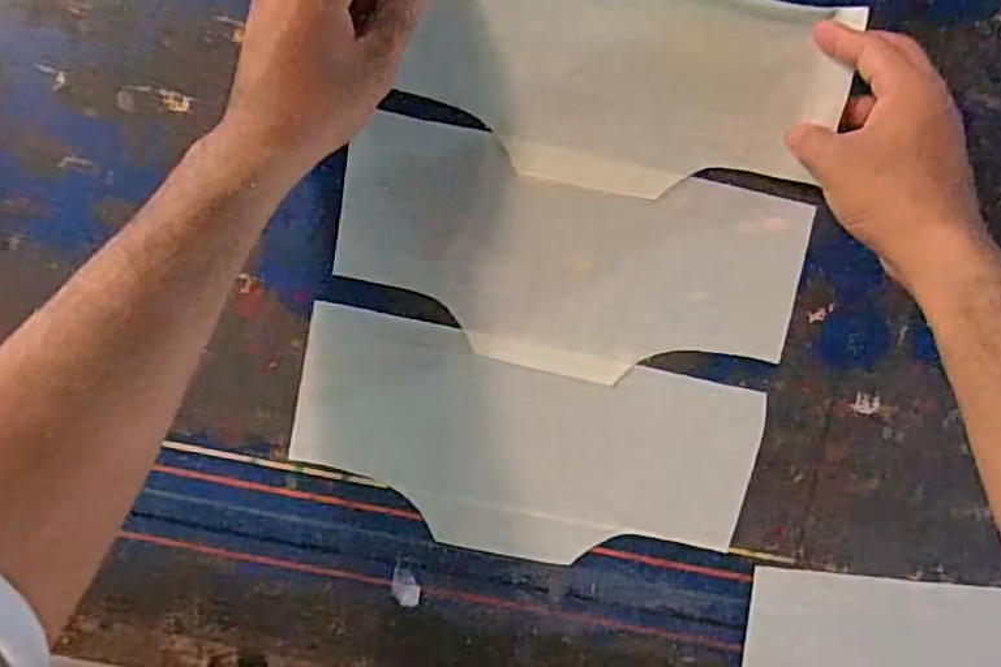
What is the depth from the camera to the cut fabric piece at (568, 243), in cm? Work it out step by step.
Edge pixels: (340, 213), (792, 313)
Real size across the view ≈ 29.1 cm
Size in pixels = √((792 − 340)² + (313 − 213)²) = 463 px
Focal length ≈ 760 px
Distance = focal length × real size / size in pixels = 760 × 29.1 / 463 = 47.8 cm
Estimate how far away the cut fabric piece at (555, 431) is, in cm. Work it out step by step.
Edge pixels: (297, 403), (746, 496)
Real size across the view ≈ 29.1 cm
Size in pixels = √((746 − 297)² + (496 − 403)²) = 459 px
Distance = focal length × real size / size in pixels = 760 × 29.1 / 459 = 48.2 cm
